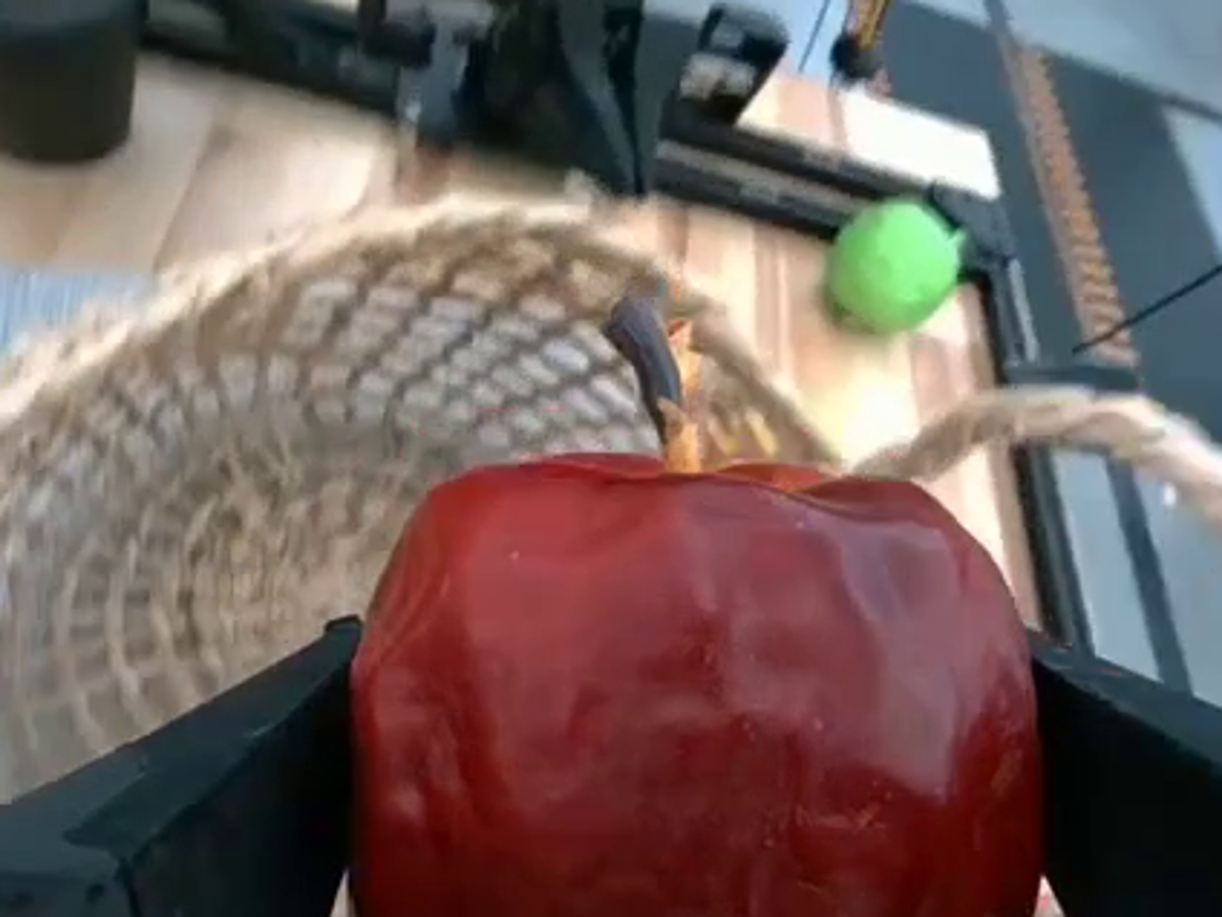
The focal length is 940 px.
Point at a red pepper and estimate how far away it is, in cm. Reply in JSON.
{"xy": [698, 742], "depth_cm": 7.4}
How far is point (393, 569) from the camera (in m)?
0.090
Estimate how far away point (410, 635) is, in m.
0.082
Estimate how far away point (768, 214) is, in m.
0.633
